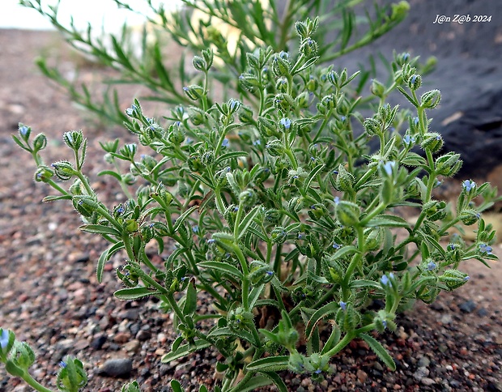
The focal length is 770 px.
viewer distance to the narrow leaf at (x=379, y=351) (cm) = 24.1
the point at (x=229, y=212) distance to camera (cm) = 24.9
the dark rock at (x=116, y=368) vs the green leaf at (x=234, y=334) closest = green leaf
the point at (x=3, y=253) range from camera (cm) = 40.2
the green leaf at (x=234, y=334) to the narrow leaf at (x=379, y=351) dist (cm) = 4.8
